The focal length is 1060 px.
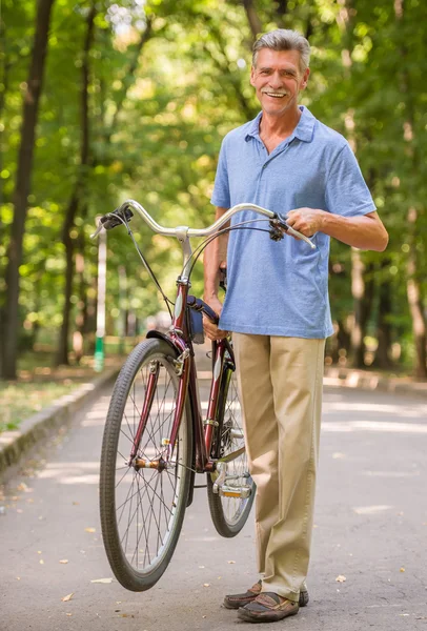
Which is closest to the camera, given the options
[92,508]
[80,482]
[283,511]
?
[283,511]

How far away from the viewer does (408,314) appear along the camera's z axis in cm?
2822

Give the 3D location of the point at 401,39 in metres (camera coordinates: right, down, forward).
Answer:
(3.36, -4.94, 18.97)

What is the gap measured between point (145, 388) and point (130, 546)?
1.84 ft

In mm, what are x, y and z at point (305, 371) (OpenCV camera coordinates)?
(341, 208, 3920)

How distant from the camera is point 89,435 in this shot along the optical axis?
34.9ft

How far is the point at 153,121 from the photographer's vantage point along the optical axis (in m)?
27.1

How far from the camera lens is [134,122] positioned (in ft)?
91.1

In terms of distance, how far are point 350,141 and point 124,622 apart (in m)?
18.6

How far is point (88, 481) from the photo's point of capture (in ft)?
25.2

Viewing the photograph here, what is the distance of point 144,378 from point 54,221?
2452 centimetres

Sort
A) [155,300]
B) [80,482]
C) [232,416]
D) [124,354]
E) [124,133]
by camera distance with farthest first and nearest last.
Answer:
[155,300]
[124,354]
[124,133]
[80,482]
[232,416]

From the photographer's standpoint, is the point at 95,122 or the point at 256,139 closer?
the point at 256,139

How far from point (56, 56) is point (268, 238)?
1871 centimetres

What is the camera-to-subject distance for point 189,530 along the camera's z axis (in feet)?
18.9

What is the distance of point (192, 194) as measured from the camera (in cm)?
3869

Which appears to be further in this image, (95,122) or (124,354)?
(124,354)

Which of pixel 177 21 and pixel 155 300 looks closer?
pixel 177 21

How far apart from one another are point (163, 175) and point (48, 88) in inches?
419

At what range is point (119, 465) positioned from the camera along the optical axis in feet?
11.9

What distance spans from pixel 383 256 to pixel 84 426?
1071cm

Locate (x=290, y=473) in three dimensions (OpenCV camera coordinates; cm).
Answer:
(29, 59, 394)

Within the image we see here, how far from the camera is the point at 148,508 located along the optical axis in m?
4.02
